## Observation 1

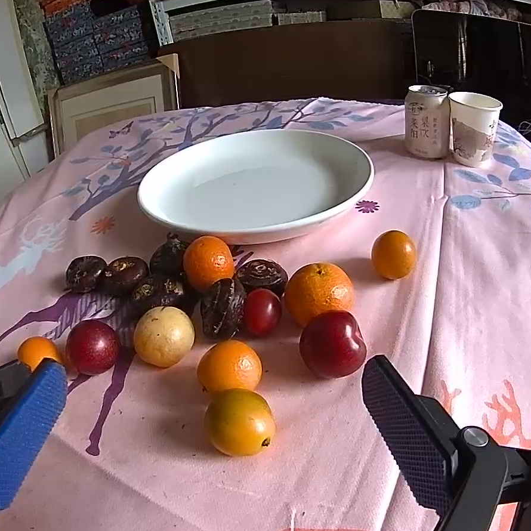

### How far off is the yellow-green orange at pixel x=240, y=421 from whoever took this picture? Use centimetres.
~16.9 cm.

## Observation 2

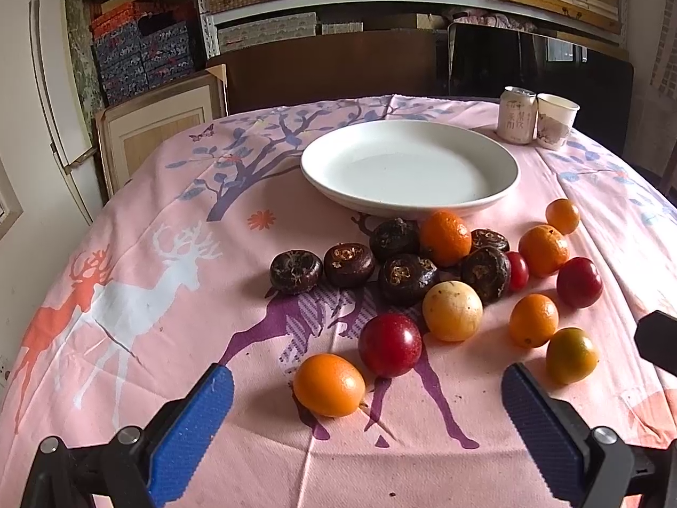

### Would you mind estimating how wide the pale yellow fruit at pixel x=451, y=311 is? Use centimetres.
~4.0 cm.

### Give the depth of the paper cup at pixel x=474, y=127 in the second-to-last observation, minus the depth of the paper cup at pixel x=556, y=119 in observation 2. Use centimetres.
-7.4 cm.

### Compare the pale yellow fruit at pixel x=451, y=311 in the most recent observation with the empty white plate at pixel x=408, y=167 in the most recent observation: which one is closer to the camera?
The pale yellow fruit.

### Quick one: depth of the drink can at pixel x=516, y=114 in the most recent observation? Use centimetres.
~44.0 cm.

